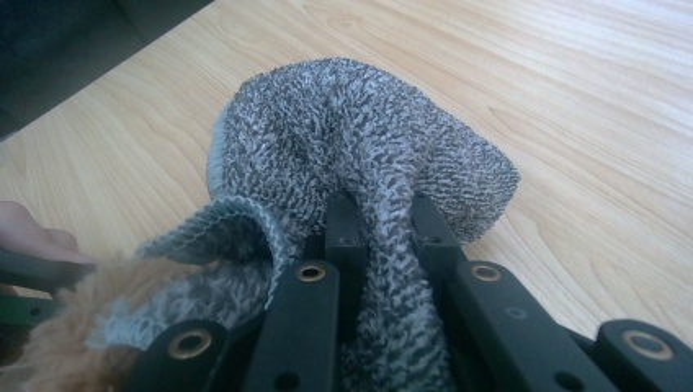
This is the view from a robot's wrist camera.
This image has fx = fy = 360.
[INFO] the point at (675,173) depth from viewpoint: 19.6cm
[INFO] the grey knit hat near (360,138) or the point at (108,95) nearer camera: The grey knit hat near (360,138)
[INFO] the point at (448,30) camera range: 29.1cm
